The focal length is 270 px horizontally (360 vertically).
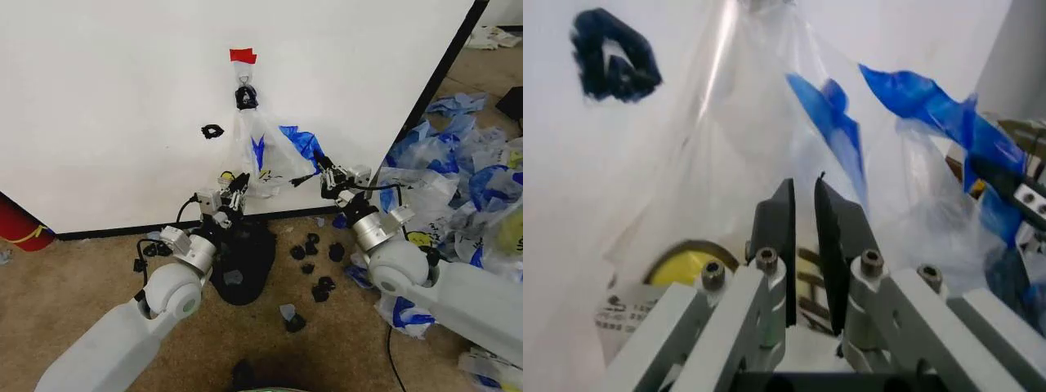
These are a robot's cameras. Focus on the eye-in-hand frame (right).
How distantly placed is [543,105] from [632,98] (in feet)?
0.196

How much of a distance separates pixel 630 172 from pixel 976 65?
23.39 inches

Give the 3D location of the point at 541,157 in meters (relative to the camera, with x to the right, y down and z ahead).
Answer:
(-0.189, -0.023, 0.205)

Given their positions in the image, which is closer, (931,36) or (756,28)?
(756,28)

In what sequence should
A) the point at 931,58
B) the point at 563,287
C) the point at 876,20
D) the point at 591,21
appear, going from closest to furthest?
the point at 591,21 < the point at 563,287 < the point at 876,20 < the point at 931,58

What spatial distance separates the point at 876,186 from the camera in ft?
1.419

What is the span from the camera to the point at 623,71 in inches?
8.48

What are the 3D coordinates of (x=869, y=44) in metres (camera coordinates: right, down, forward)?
(0.114, -0.151, 0.350)

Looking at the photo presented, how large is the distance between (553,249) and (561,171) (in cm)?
5.4

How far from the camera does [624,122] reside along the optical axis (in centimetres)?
22.8

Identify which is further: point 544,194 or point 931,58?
point 931,58

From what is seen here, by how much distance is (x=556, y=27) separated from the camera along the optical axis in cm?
18.7

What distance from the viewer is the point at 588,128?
0.215 m

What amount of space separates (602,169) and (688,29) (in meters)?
0.119

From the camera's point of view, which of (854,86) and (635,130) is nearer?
(635,130)

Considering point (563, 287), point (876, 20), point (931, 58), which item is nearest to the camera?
point (563, 287)

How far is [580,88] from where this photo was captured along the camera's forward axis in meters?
0.204

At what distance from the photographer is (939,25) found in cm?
40.9

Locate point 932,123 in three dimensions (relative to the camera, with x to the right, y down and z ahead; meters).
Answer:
(0.126, -0.047, 0.224)

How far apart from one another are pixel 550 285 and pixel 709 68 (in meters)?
0.206

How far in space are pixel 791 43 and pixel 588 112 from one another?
0.200m

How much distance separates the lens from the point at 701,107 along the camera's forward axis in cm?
25.9

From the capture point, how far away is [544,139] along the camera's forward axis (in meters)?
0.202
